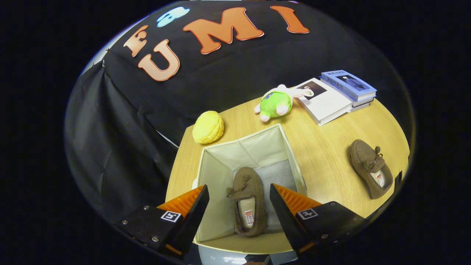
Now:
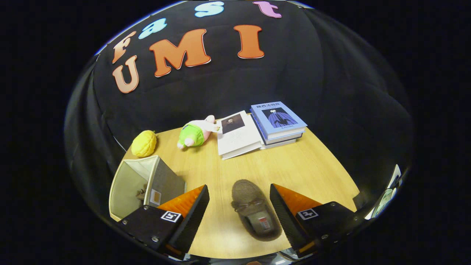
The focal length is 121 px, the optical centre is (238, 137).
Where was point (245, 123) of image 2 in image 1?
[326, 88]
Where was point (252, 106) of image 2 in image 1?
[323, 74]
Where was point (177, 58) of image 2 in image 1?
[225, 33]
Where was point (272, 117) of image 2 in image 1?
[349, 82]
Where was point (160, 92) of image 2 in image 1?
[212, 70]
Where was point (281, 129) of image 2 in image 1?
[364, 92]
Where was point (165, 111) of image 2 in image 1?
[221, 90]
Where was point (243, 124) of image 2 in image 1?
[324, 89]
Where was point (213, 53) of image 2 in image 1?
[262, 28]
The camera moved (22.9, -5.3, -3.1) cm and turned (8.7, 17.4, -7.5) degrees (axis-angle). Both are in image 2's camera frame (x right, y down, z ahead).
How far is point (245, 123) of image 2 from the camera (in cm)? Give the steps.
Match in image 1: (326, 88)
Lens distortion: too large to triangulate
Depth by eye ≈ 53.0 cm
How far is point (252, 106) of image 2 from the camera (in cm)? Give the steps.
Match in image 1: (323, 74)
Lens distortion: too large to triangulate
Depth by eye ≈ 57.6 cm
